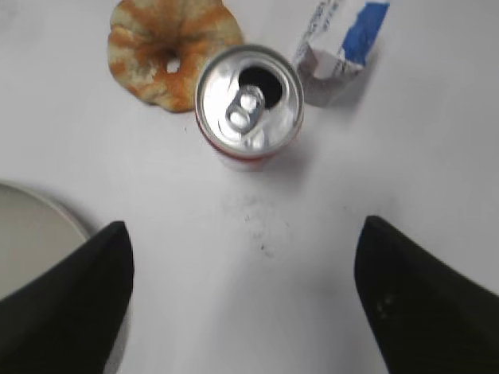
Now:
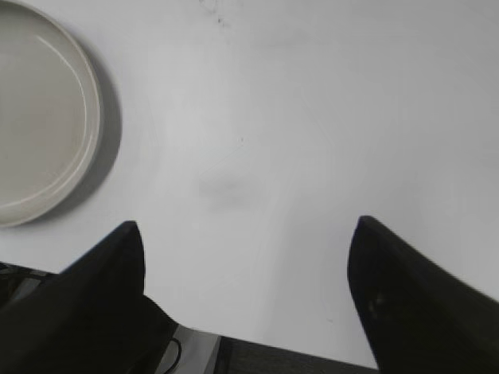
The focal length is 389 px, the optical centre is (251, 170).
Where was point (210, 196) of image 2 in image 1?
out of view
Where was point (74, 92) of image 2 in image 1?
hidden
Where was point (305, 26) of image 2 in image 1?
hidden
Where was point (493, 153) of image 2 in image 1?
out of view
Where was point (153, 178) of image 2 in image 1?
out of view
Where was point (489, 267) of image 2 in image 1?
out of view
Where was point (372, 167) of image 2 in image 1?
out of view
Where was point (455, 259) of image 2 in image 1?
out of view
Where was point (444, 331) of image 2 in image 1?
on the gripper
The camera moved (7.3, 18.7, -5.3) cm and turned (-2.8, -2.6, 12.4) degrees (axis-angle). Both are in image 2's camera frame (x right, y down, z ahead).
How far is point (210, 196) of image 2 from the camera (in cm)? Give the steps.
Same point in image 1: out of view, so can't triangulate
Depth ~ 36.0 cm
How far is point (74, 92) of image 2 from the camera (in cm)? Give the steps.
Same point in image 1: hidden, so can't triangulate
Depth ~ 35.4 cm
